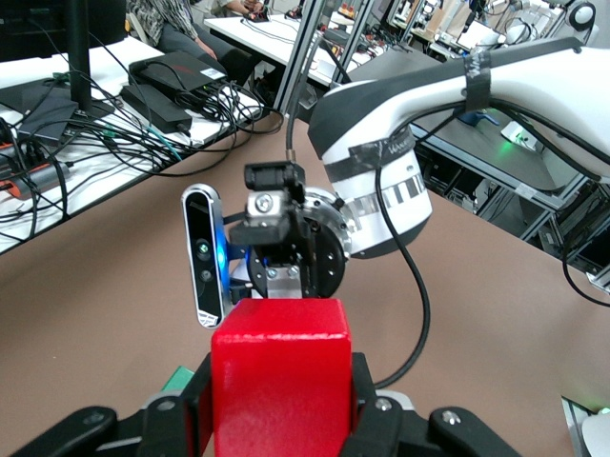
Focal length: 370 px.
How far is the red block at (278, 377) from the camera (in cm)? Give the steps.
True size: about 4.8 cm
Opposite edges: (212, 377), (351, 377)
Size in pixels = 351 - 212 = 139 px
Depth = focal length * true size / size in pixels = 370 * 4.8 / 139 = 12.8 cm
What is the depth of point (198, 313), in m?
0.270
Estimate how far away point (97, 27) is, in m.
0.909
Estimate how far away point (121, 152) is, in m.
0.812
